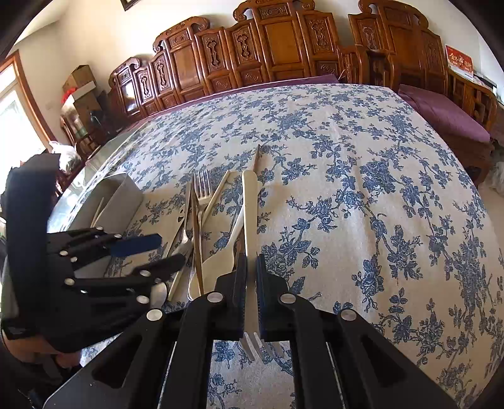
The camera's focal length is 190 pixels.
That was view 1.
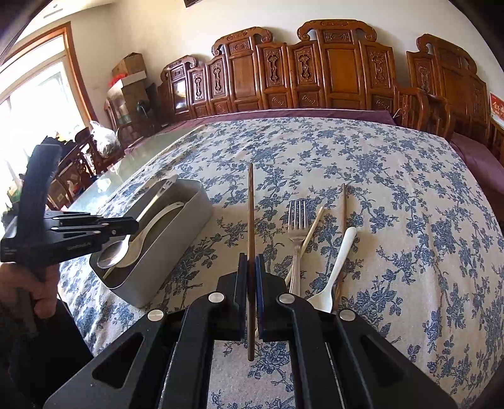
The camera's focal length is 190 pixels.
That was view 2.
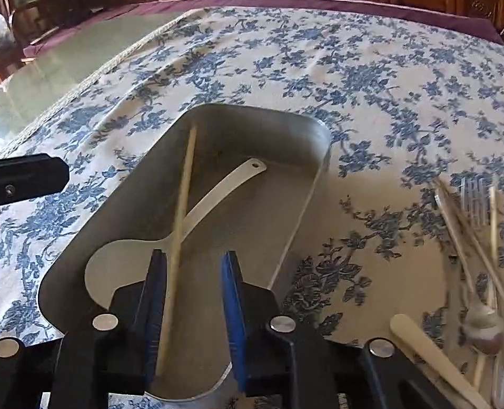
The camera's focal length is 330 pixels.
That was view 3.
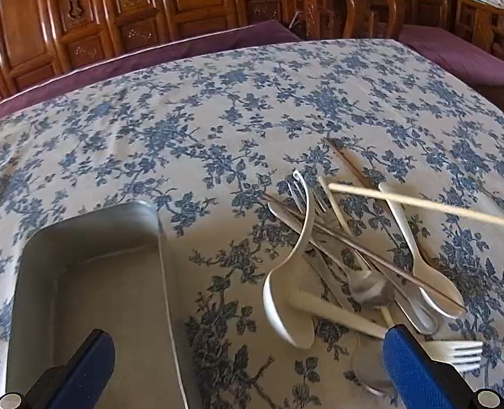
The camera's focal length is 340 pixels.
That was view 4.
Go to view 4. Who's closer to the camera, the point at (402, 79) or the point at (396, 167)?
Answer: The point at (396, 167) is nearer.
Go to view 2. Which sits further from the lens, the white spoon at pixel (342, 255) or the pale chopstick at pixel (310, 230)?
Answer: Probably the pale chopstick.
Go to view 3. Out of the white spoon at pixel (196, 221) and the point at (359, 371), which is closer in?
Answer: Going with the point at (359, 371).
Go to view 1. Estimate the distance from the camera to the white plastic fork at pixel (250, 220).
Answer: Somewhere near 124 mm.
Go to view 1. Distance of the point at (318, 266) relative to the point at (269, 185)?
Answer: About 121 mm, straight-line.
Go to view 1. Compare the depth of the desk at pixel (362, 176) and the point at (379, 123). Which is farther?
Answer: That would be the point at (379, 123).
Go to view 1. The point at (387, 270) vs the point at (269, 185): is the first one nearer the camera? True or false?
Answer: true
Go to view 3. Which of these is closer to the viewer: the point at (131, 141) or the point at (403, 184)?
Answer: The point at (403, 184) is closer.
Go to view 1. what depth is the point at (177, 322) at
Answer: 69 mm from the camera.
